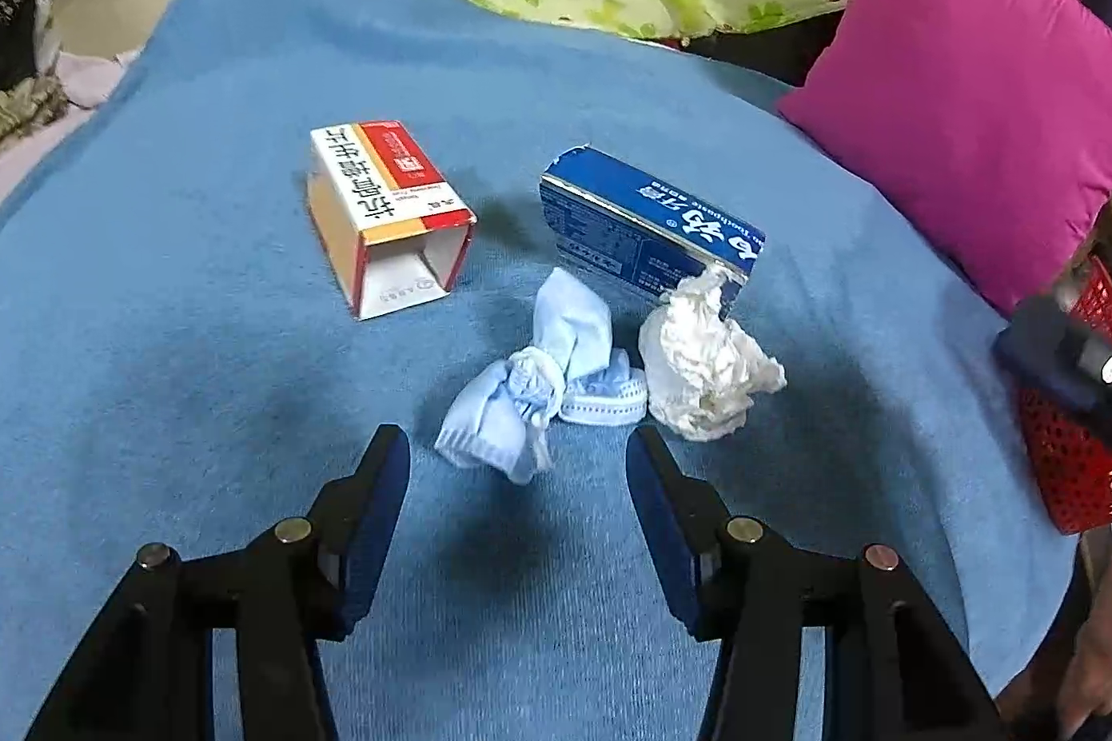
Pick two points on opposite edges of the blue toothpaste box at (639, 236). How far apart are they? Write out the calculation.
Actual span ≈ 4.7 cm
Edges: (618, 282), (666, 183)
Apparent span = √((666 − 618)² + (282 − 183)²) = 110 px
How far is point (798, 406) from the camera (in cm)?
19.4
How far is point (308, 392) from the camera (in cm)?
16.9
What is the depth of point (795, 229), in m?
0.294
